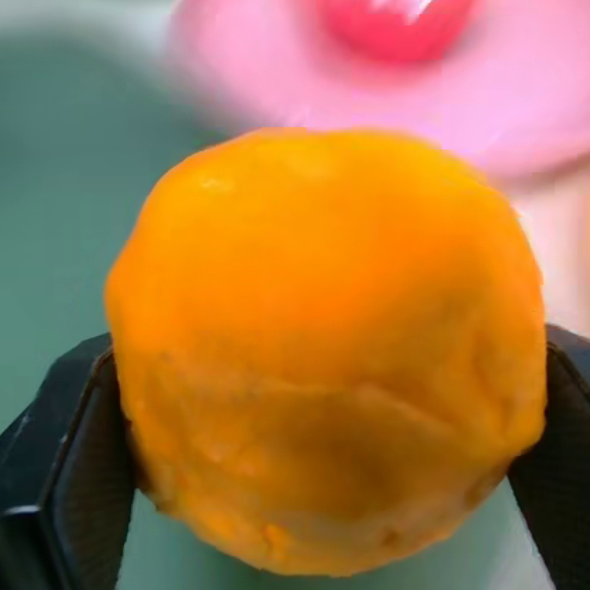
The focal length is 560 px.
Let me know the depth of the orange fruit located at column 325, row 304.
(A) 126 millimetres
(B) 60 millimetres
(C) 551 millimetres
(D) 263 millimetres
B
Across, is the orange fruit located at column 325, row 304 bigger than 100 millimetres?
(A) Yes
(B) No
B
